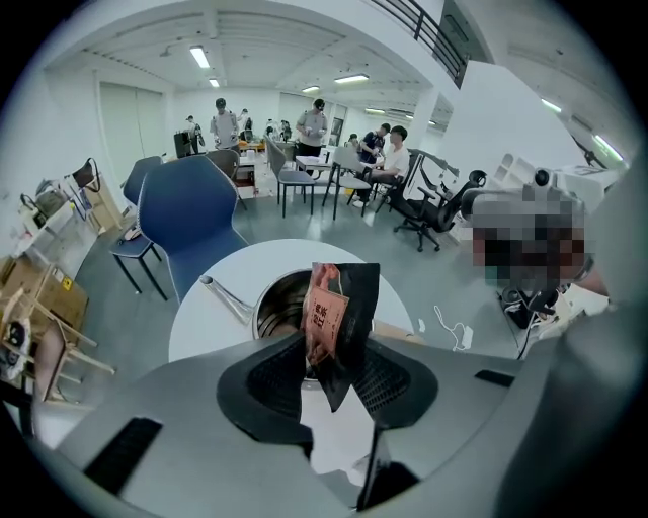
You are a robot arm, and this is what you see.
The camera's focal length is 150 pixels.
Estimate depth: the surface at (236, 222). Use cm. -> 161.6 centimeters.
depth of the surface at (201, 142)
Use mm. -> 4870 millimeters.
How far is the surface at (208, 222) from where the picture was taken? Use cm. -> 66.6 centimeters.
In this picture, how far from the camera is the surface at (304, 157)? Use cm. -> 236.3 centimeters.
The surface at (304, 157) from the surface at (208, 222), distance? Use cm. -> 230.7 centimeters.
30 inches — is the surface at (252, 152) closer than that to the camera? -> No.
